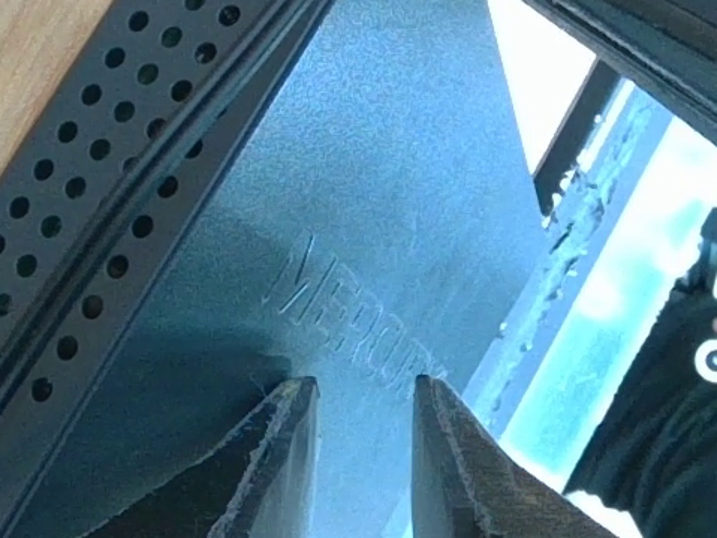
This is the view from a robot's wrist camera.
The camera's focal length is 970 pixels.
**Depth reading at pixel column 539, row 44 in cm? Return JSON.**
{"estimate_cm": 25}

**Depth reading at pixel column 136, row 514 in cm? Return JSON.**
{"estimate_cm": 9}

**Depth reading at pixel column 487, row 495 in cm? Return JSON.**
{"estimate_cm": 10}

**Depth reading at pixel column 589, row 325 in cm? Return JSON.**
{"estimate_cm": 53}

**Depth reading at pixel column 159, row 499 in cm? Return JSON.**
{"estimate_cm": 9}

